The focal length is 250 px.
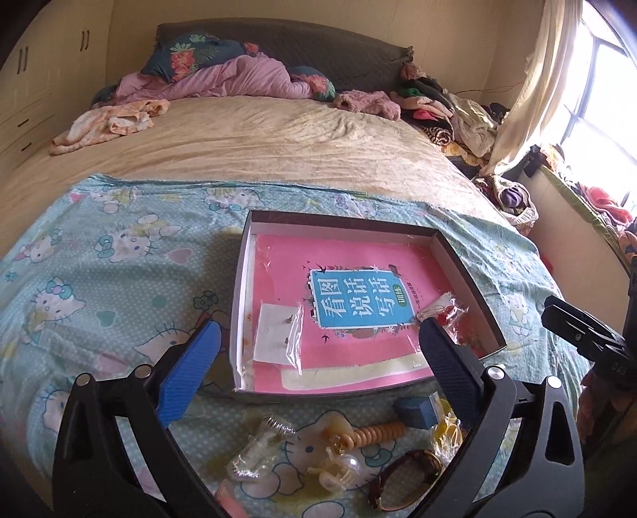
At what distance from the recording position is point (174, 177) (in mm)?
394

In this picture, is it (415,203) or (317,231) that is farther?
(415,203)

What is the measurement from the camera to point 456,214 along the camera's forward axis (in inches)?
20.51

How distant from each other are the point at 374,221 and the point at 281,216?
0.13 meters

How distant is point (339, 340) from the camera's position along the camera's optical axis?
0.23m

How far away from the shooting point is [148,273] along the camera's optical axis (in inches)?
9.22

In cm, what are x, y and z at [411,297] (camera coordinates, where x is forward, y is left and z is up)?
(29.2, -11.9, -5.5)

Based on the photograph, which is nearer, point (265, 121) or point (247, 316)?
point (247, 316)

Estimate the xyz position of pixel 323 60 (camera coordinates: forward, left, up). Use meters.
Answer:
(1.427, -0.039, 1.459)

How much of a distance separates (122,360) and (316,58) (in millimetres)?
2017

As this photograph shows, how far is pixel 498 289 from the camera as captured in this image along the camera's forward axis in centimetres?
33.4

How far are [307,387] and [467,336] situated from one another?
0.22 metres

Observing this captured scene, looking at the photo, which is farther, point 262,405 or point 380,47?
point 380,47

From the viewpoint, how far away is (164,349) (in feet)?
0.60

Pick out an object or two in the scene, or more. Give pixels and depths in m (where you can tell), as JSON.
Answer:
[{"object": "orange coil tie", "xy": [378, 432]}, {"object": "shallow box", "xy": [241, 303]}, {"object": "brown bracelet", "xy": [402, 478]}, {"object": "bagged white earring card", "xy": [277, 333], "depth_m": 0.215}]

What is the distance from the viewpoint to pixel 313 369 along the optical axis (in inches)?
8.17

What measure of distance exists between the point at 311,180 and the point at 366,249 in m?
0.20

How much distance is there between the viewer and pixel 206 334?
9.4 centimetres
